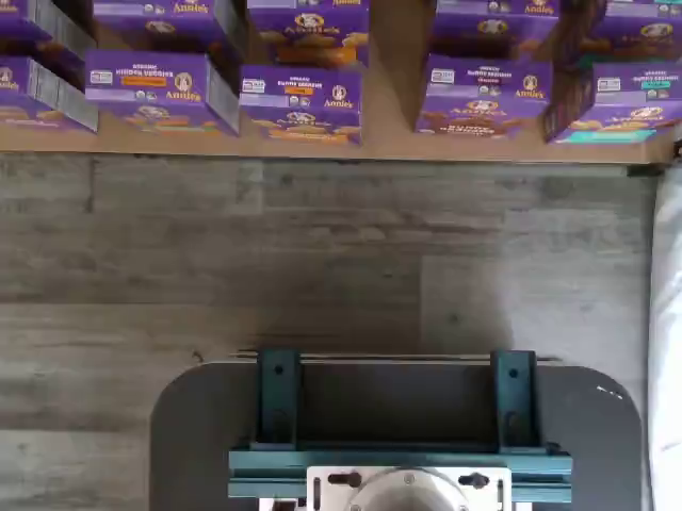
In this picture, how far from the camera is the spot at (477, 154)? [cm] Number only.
92.1
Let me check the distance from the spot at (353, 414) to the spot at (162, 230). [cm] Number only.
49.6
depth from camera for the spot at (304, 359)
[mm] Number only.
688
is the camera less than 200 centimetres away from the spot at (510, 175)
Yes.
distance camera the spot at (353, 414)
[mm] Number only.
673
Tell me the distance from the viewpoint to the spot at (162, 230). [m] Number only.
1.008
